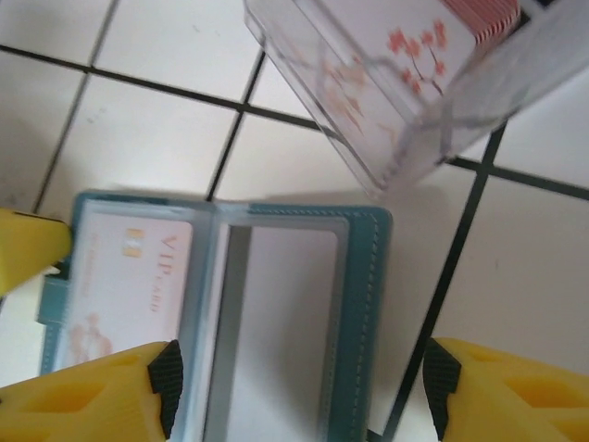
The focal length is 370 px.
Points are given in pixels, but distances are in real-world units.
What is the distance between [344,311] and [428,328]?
1.23 inches

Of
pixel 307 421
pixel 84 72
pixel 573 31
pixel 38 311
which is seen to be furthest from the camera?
pixel 84 72

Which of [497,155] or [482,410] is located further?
[497,155]

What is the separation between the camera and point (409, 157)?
0.117m

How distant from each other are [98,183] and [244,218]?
90 mm

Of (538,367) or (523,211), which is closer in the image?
(538,367)

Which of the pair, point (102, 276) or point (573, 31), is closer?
point (573, 31)

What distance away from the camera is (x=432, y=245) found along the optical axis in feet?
0.418

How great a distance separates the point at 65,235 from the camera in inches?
6.77

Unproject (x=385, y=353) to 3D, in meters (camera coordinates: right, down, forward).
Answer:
(0.032, 0.046, 0.127)

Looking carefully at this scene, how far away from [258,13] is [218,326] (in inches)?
5.19

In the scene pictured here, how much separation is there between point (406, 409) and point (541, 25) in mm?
116

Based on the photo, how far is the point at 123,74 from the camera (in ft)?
0.613

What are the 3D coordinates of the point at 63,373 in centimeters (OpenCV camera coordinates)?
(-4.6, 3.1, 7.2)

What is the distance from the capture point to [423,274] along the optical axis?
5.00 inches

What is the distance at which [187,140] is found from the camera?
168mm

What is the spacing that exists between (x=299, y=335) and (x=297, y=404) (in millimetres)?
23

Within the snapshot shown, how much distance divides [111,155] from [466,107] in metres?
0.160

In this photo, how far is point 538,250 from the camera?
0.117 meters

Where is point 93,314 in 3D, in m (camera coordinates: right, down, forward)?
(-0.087, 0.040, 0.156)

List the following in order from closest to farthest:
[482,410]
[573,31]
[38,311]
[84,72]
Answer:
[482,410], [573,31], [38,311], [84,72]

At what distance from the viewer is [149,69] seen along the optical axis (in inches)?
7.15

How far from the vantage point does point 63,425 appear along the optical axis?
57 millimetres
